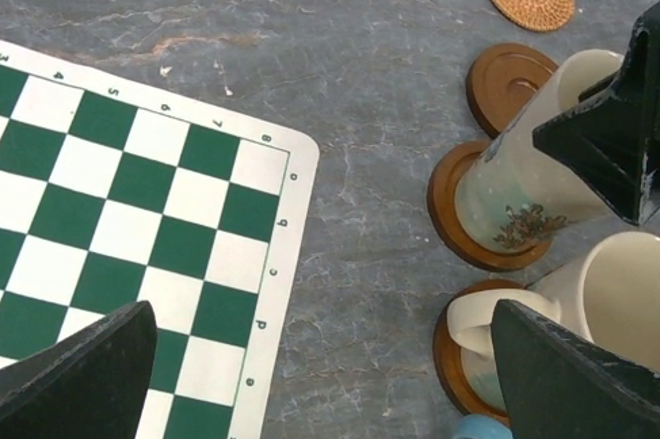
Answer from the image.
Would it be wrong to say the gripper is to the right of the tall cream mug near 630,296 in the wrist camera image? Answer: yes
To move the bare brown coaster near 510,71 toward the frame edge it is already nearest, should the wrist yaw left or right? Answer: left
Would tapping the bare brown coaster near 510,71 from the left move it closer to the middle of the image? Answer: no
